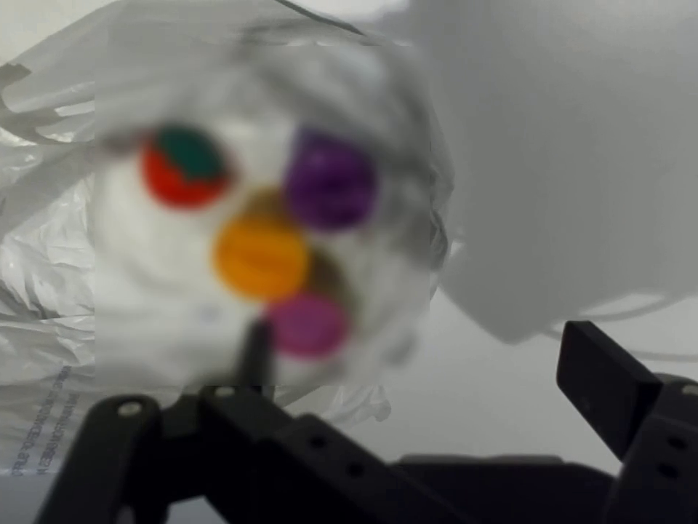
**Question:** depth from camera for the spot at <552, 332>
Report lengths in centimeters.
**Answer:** 37.3 centimeters.

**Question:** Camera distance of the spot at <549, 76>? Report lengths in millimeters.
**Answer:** That's 273 millimeters.

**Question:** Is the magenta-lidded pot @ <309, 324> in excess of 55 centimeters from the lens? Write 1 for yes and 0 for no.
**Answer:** 0

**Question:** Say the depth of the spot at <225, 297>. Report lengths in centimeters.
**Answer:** Its depth is about 35.6 centimeters.

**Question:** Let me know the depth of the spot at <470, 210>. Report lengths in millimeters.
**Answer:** It's roughly 319 millimeters from the lens.

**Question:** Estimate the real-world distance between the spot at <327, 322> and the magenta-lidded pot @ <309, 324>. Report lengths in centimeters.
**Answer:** It's about 1.1 centimeters.

